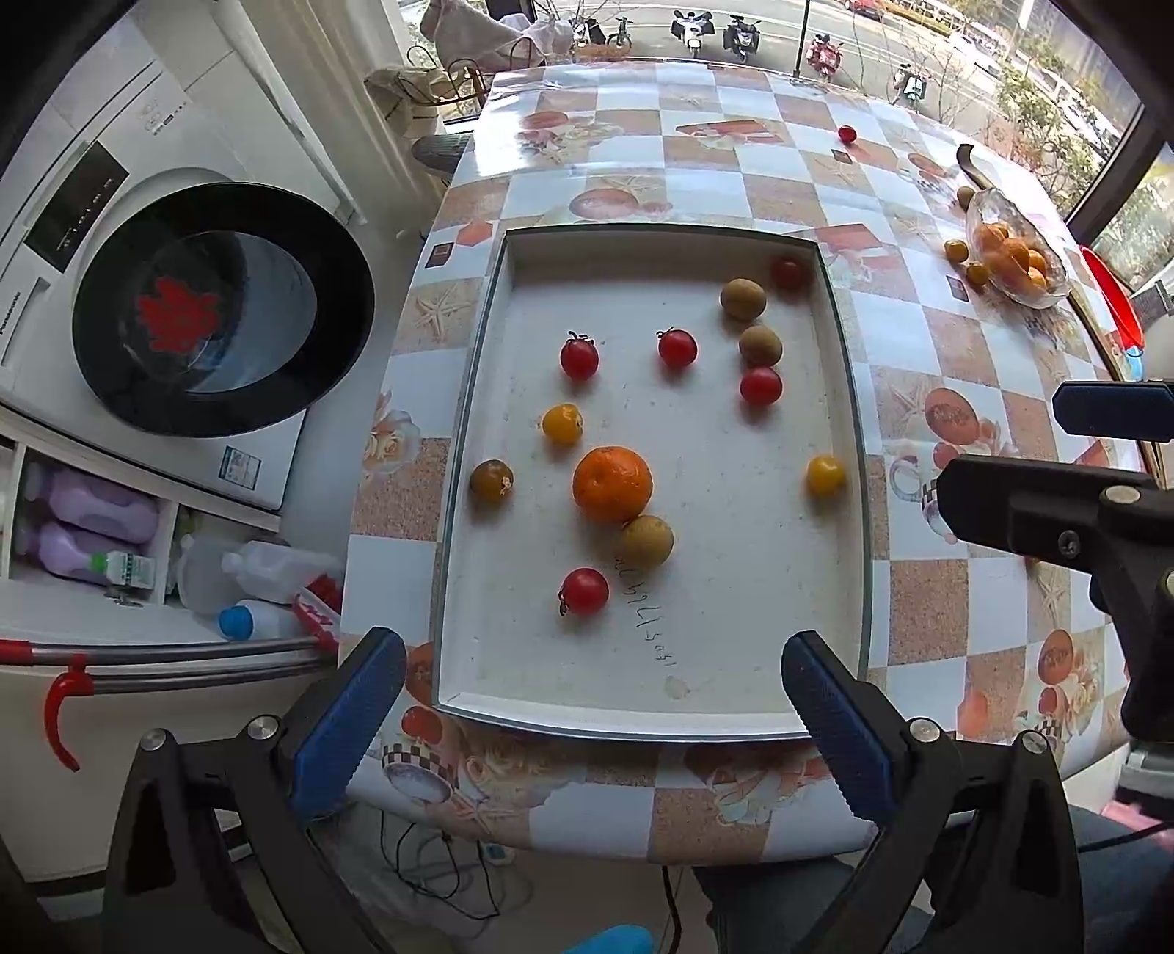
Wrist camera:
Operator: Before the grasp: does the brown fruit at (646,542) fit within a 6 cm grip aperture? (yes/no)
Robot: yes
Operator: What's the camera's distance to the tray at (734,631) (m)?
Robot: 0.219 m
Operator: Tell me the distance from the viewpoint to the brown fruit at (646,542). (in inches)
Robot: 8.3 in
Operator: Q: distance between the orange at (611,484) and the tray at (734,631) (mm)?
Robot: 99 mm
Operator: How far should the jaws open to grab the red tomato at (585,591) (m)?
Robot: 0.024 m
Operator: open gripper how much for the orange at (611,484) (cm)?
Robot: 3.9 cm
